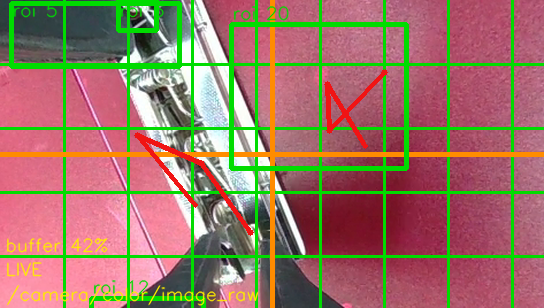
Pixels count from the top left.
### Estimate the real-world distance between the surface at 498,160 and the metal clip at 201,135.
about 83 millimetres

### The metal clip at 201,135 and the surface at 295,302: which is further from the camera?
the metal clip at 201,135

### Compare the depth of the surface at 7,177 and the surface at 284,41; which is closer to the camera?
the surface at 284,41

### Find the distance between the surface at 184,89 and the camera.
about 152 millimetres

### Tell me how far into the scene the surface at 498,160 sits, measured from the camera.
about 128 millimetres

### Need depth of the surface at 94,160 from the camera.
about 171 millimetres

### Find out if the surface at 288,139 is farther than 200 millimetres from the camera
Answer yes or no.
no

